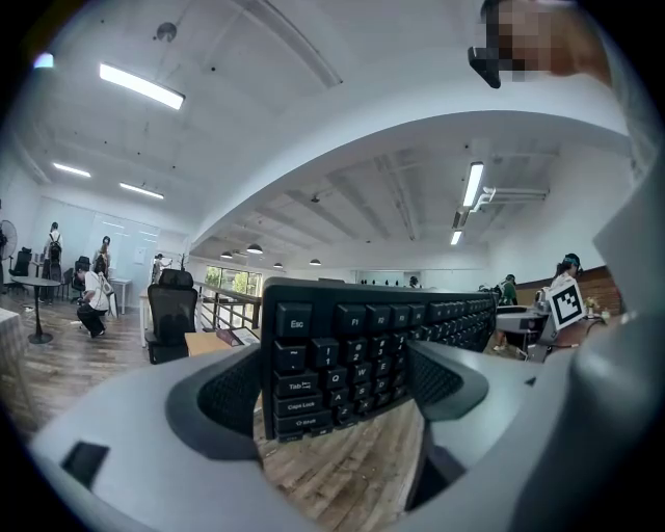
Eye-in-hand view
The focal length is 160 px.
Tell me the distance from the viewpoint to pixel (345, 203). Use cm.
about 442.7 cm
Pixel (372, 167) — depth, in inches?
about 108.2 in
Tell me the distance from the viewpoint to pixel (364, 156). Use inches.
about 41.2 in
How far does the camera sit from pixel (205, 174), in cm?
about 301.1 cm
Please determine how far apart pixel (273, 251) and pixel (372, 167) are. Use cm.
about 672.4 cm
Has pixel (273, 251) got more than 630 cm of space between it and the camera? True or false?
true
